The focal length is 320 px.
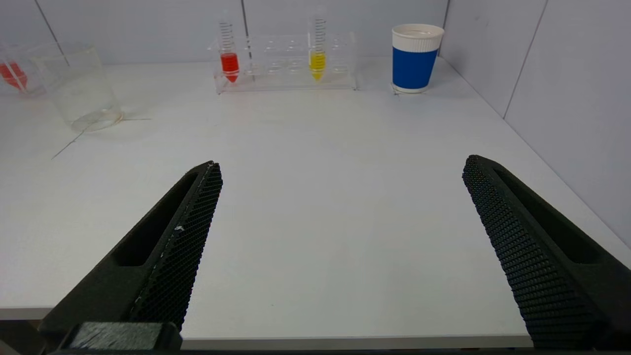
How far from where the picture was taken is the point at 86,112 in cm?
44.2

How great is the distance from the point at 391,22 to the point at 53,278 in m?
0.657

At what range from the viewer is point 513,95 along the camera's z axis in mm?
418

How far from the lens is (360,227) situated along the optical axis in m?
0.291

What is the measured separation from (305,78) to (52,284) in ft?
1.430

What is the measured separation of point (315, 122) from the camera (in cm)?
45.4

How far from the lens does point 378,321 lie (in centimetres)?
22.1

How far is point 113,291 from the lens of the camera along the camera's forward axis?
6.9 centimetres

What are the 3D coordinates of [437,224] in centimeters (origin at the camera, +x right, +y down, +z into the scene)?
(10.9, 3.9, 29.2)

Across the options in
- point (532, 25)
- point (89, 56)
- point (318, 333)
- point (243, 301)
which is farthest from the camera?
point (89, 56)

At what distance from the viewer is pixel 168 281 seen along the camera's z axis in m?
0.080

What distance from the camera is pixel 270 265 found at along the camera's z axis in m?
0.262

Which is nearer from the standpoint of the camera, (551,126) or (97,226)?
(97,226)

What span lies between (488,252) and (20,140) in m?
0.585

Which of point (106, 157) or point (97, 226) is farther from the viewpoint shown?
point (106, 157)

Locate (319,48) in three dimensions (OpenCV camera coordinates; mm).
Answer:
(2, -218, 526)

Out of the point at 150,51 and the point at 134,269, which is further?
the point at 150,51

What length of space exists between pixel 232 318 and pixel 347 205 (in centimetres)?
14.5

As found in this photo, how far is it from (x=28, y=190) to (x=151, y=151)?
12.9 centimetres

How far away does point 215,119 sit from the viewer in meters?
0.467

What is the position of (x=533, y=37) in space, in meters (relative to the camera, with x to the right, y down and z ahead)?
(0.254, -0.170, 0.375)

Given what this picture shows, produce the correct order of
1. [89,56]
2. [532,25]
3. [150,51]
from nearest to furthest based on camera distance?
[532,25] → [89,56] → [150,51]
